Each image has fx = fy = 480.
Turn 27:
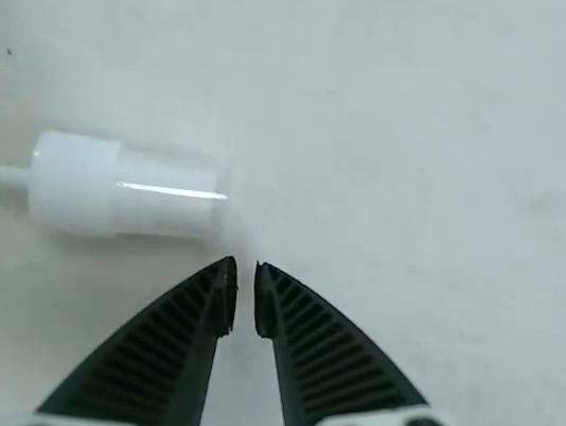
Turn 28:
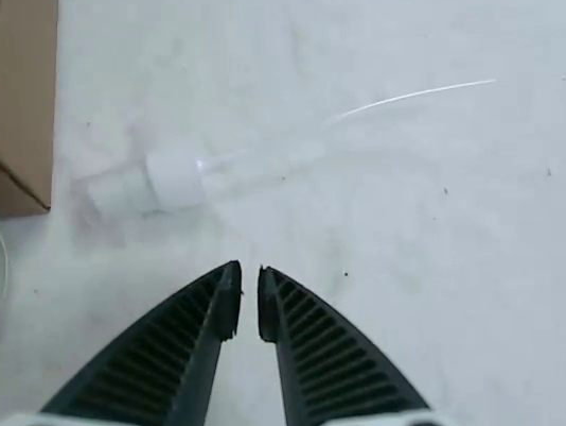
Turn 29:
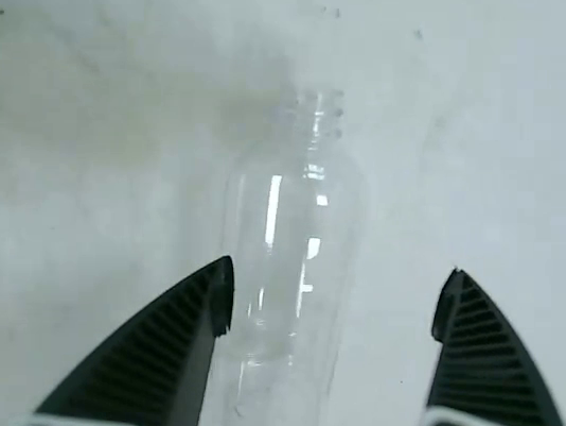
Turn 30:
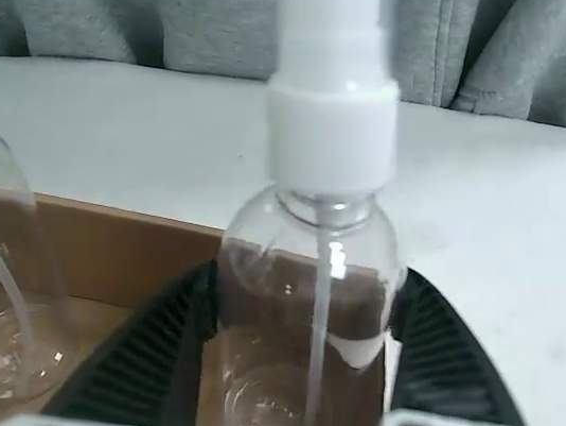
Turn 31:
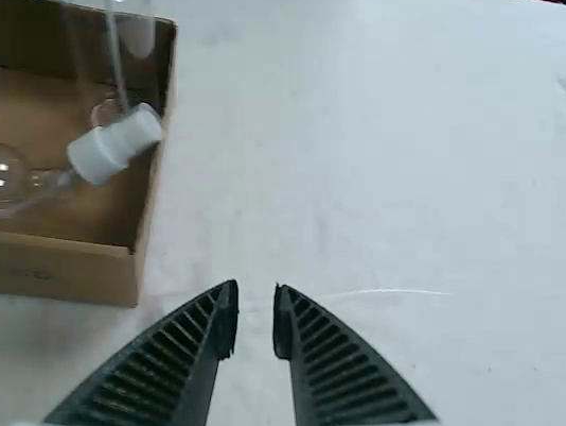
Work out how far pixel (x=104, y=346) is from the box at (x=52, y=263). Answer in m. 0.053
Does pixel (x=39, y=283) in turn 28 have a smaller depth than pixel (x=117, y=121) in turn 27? No
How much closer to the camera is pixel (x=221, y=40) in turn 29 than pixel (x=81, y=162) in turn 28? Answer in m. 0.038
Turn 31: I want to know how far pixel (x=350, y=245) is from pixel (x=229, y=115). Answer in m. 0.125
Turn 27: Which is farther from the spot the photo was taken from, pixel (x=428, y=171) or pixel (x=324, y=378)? pixel (x=428, y=171)
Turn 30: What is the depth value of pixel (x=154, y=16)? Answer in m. 0.292
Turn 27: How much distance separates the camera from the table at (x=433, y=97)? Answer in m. 0.148
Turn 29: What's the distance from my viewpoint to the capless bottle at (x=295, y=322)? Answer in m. 0.192
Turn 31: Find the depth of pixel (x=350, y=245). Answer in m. 0.294
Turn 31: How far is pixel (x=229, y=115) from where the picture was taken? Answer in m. 0.336
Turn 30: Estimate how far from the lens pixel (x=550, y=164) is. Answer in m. 0.278
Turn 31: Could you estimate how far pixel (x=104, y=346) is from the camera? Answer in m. 0.224
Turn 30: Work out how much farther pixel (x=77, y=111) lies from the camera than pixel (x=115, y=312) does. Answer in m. 0.111
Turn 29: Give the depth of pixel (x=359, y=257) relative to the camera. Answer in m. 0.188
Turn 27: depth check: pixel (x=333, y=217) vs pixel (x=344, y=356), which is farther pixel (x=333, y=217)
